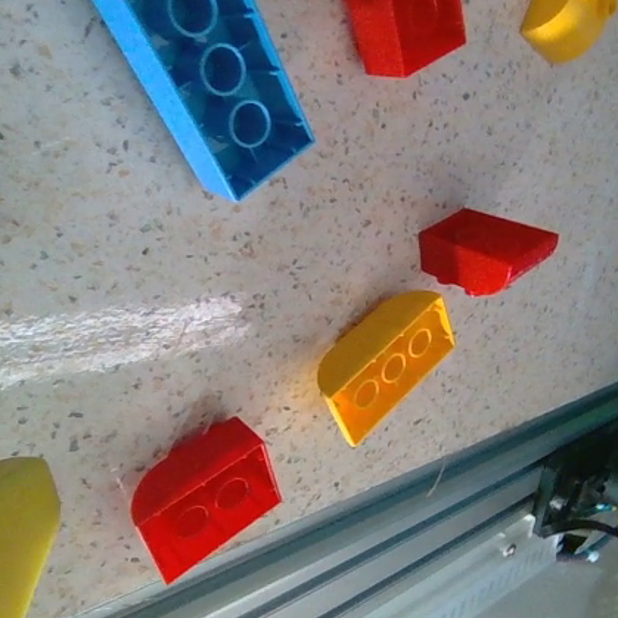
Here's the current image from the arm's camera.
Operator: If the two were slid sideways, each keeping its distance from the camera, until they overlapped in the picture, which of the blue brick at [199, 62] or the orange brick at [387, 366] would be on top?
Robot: The blue brick
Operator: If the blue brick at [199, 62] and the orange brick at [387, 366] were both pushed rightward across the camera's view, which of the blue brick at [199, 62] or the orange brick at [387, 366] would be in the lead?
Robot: The orange brick
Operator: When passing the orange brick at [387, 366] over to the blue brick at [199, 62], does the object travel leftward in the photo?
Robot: Yes
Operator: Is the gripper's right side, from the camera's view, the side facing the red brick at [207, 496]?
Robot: No
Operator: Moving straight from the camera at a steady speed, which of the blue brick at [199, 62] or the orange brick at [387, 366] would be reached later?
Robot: The orange brick
